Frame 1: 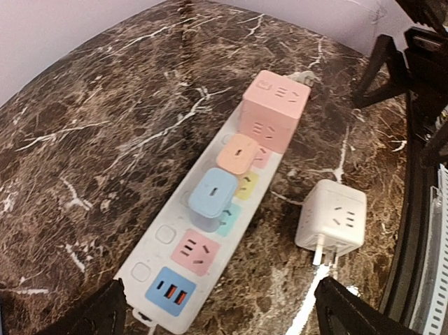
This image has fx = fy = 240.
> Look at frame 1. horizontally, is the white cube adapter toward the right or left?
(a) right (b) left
(a)
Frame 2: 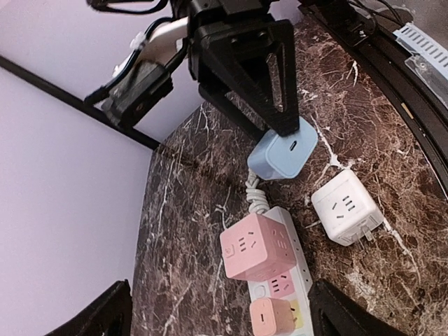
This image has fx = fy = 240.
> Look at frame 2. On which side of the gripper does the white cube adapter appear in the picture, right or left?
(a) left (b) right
(b)
